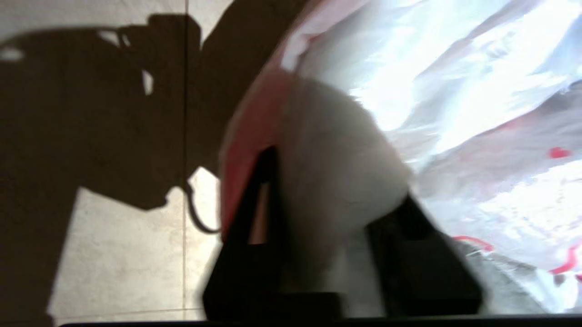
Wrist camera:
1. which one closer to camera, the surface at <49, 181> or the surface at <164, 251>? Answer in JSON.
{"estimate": "surface at <49, 181>"}
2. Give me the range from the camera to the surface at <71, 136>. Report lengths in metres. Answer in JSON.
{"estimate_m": 0.320}
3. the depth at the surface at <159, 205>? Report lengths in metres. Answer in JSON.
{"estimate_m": 0.362}
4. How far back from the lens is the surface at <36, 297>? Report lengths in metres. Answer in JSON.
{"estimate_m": 0.359}
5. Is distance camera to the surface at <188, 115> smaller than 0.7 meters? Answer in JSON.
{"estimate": true}
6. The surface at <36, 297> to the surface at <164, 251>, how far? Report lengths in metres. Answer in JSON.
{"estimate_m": 0.159}
